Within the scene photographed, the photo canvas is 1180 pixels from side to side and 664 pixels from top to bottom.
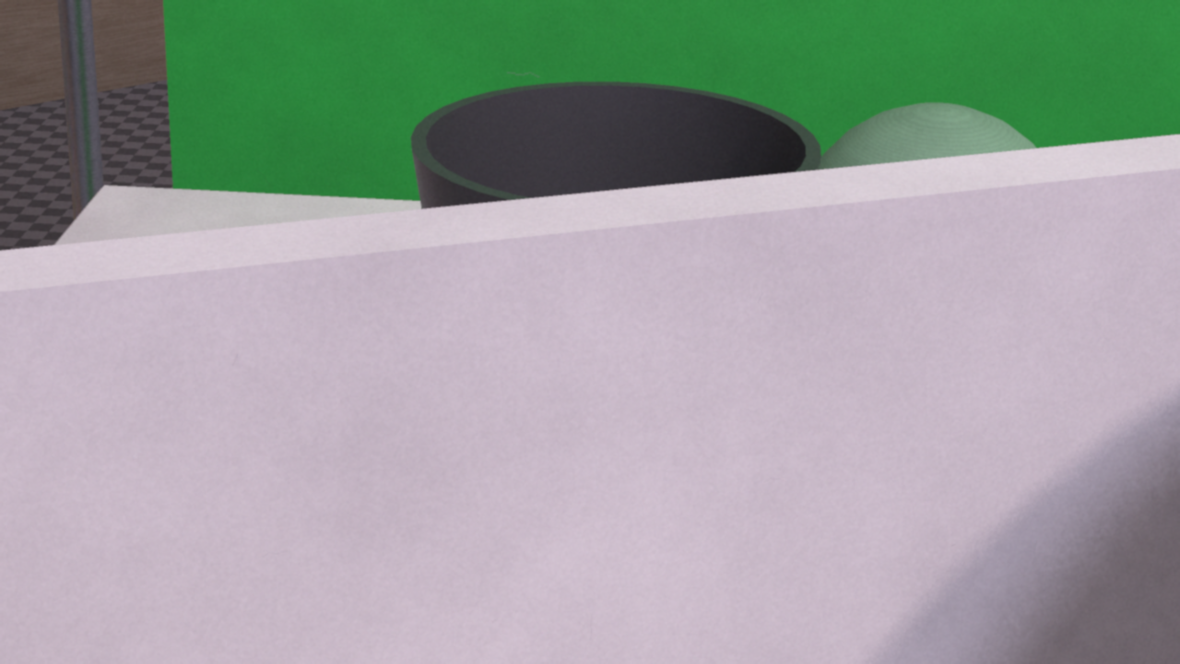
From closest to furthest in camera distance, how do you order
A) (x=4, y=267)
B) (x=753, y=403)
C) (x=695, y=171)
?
(x=4, y=267), (x=753, y=403), (x=695, y=171)

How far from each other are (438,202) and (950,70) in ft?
1.17

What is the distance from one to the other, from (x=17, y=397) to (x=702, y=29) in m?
0.50

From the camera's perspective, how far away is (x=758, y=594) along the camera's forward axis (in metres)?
0.30

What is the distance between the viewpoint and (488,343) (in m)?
0.27

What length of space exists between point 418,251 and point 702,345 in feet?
0.14

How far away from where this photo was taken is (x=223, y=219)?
2.008ft

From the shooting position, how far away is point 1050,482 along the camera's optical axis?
12.44 inches

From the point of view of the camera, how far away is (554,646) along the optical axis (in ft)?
0.97

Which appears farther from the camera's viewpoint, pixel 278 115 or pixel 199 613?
pixel 278 115

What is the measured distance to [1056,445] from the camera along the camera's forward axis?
314 mm

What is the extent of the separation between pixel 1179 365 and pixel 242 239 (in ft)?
0.46

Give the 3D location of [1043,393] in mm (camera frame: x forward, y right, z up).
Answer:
(309, 65, -9)

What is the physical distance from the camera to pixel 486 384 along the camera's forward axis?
277mm

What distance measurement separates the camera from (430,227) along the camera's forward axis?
0.27 m

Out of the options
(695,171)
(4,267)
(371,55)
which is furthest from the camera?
(371,55)

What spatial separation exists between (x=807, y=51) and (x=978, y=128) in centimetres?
23.9

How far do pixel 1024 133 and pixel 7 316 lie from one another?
0.53 m

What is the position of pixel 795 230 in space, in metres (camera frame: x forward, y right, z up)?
(0.284, 0.027, 0.013)

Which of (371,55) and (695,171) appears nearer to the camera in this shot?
(695,171)

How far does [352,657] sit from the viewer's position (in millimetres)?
286

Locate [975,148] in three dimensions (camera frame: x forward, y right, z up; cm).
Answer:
(48.9, 8.8, 4.2)

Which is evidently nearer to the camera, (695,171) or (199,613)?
(199,613)
